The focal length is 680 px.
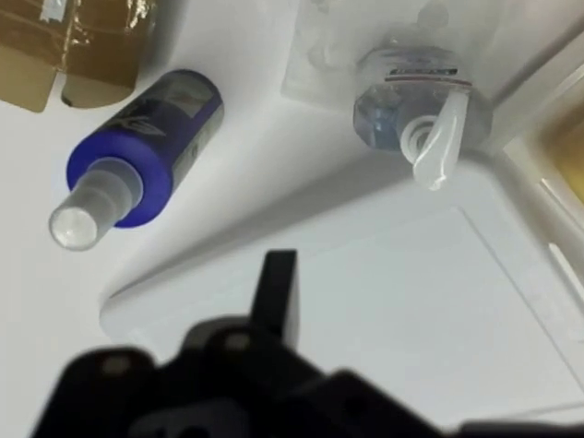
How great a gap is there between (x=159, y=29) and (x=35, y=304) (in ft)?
0.783

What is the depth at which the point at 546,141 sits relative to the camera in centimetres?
44.6

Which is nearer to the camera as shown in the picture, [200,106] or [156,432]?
[156,432]

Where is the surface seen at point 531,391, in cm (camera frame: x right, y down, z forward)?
(14.8, 10.7, 40.9)

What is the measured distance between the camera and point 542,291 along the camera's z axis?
0.372 metres

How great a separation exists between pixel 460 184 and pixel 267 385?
0.261m

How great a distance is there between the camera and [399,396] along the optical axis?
43.1 centimetres

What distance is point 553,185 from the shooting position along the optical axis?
1.502 ft

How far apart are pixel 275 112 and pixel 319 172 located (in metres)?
0.052

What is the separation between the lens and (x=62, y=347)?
1.816 ft

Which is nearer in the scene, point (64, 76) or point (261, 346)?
point (261, 346)

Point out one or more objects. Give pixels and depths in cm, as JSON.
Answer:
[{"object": "soap dispenser", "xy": [412, 102], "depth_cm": 31.5}]

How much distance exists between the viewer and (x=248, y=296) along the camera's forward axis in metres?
0.446

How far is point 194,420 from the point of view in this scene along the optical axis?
0.116 meters

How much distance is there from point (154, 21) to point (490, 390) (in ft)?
1.030

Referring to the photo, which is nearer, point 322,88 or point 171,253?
point 322,88

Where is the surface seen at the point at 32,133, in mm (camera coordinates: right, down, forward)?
(-175, -59, 477)

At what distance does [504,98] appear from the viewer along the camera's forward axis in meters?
0.435
